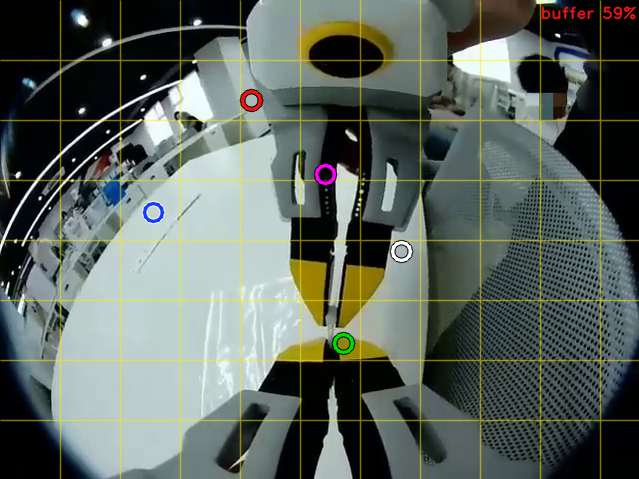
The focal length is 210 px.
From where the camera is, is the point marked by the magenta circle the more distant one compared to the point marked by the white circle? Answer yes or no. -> no
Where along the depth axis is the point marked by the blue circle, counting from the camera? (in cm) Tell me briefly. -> Around 48.2 cm.
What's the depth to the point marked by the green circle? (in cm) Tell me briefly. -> Depth: 9.9 cm.
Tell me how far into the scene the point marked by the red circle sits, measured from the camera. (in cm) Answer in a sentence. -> It's 380.3 cm away.
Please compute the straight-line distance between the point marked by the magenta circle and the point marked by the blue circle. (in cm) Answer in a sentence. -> I get 65.3 cm.
